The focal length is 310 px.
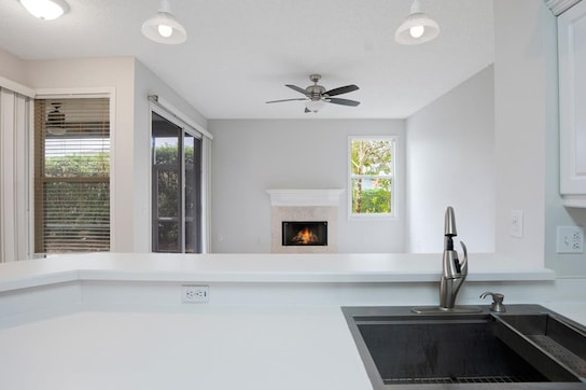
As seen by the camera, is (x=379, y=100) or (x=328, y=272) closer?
(x=328, y=272)

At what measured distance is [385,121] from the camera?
6.03 m

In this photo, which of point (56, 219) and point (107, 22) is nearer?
point (107, 22)

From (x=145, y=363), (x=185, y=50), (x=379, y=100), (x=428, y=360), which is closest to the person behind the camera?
(x=145, y=363)

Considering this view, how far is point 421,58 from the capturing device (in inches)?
128

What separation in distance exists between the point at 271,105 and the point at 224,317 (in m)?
4.33

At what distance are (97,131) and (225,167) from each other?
2.90 m

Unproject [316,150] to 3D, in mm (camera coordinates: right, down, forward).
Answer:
(443, -866, 6058)

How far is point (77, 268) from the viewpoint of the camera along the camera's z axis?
123 cm

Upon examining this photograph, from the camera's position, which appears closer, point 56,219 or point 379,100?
point 56,219

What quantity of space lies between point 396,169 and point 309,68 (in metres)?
3.28

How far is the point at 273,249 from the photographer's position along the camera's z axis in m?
6.03

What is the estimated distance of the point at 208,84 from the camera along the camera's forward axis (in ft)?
13.3

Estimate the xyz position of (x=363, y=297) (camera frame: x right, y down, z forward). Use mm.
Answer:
(276, 402, 1248)

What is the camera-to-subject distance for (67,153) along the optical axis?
332 centimetres

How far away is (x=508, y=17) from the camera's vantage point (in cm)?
151

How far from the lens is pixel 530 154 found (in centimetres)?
138

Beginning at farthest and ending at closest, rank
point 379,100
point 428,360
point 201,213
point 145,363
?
point 201,213 → point 379,100 → point 428,360 → point 145,363

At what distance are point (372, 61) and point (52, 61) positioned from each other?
3389 mm

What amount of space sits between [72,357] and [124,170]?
2708 millimetres

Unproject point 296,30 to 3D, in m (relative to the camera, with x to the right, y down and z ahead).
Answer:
(0.03, -1.40, 2.64)

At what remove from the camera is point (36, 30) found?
266cm

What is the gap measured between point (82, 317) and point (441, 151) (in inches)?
179
